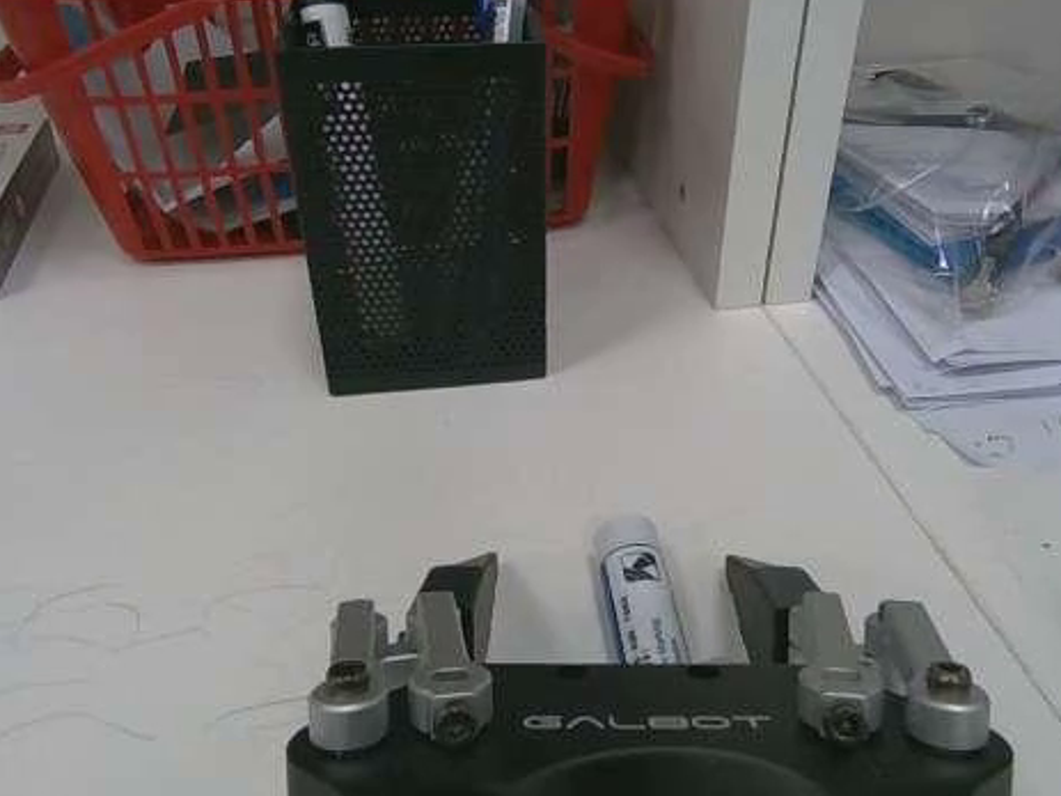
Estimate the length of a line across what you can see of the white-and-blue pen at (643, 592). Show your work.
True size ~ 1.6 cm
Edge pixels: (604, 602), (670, 586)
Apparent size = sqrt((670 - 604)**2 + (602 - 586)**2) = 68 px
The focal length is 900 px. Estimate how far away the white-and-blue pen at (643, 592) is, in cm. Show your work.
Depth = focal length * true size / apparent size = 900 * 1.6 / 68 = 21.2 cm
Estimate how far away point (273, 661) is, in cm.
21.0
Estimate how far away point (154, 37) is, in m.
0.29
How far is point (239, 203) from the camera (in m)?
0.35
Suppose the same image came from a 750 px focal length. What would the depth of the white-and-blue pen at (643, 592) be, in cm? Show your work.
Depth = focal length * true size / apparent size = 750 * 1.6 / 68 = 17.6 cm
